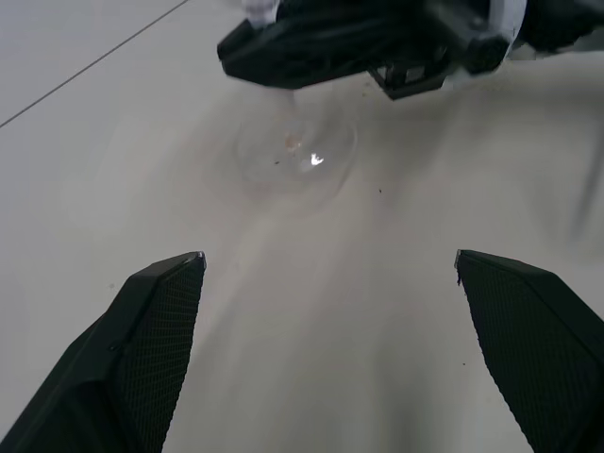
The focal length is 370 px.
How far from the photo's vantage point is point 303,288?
0.179 meters

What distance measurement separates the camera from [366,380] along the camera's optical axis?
151 millimetres

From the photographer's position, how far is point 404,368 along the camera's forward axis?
0.494 ft

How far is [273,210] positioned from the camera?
0.678 feet

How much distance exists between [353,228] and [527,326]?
0.126 meters

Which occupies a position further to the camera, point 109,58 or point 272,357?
point 109,58

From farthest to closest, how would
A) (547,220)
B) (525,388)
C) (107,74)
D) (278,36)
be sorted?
(107,74) → (547,220) → (278,36) → (525,388)

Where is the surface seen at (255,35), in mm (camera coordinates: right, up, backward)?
(-16, 65, -125)

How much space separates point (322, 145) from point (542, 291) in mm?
174

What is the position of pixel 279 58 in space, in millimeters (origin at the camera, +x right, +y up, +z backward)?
(-8, 59, -128)

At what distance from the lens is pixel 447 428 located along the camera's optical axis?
0.136 meters

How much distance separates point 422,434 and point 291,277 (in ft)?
0.281

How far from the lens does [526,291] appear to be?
7.4 cm

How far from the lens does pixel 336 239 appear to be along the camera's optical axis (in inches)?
7.61

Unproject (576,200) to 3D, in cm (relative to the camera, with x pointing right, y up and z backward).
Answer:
(14.5, 1.5, -19.4)

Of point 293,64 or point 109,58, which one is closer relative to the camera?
point 293,64

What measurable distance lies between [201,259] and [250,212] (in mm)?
107

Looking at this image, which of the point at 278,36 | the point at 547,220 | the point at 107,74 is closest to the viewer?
the point at 278,36

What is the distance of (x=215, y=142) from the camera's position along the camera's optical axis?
0.785 ft

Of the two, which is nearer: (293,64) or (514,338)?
(514,338)

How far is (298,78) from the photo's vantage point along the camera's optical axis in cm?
13.8

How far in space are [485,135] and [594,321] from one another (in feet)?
0.607

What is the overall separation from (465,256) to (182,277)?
0.243 feet
